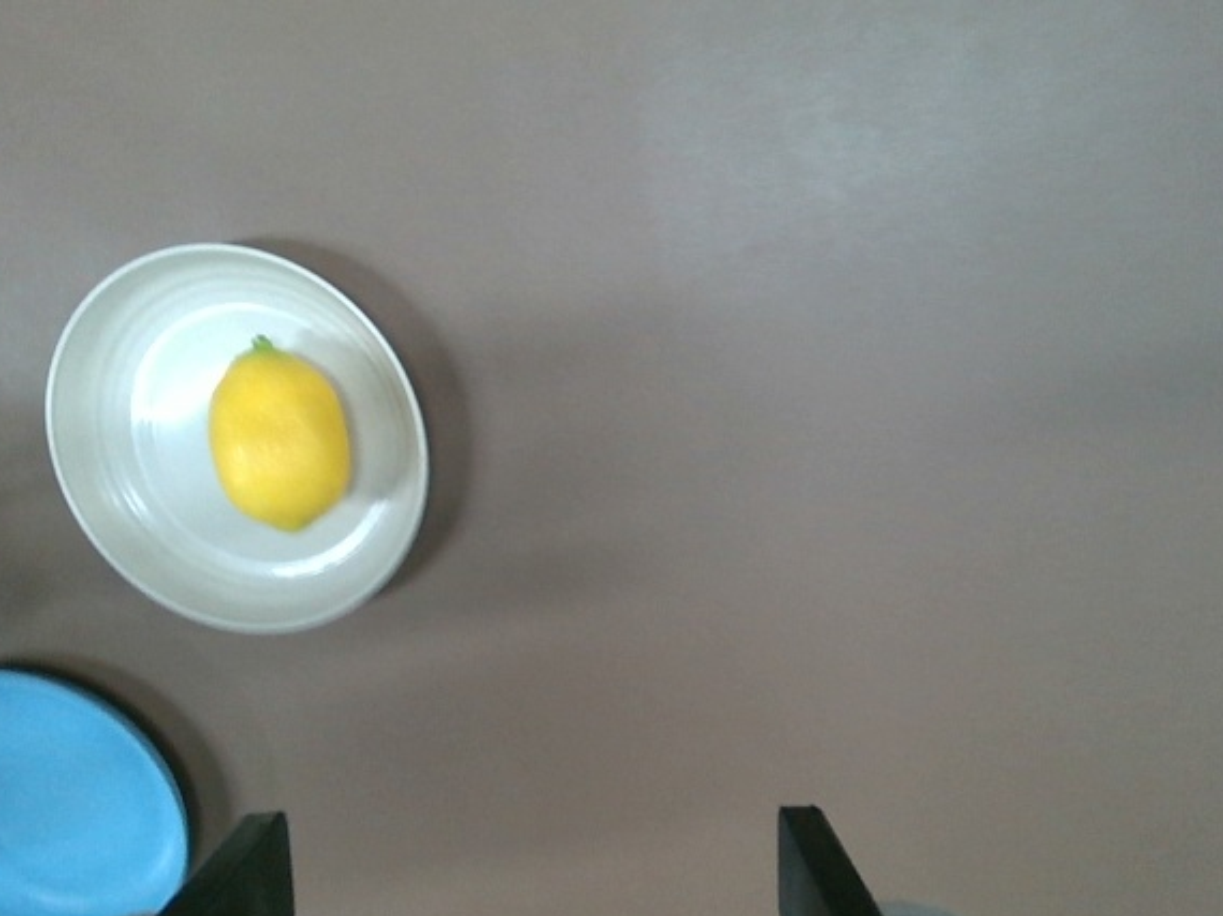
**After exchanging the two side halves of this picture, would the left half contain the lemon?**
No

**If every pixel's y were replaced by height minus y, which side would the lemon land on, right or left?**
Left

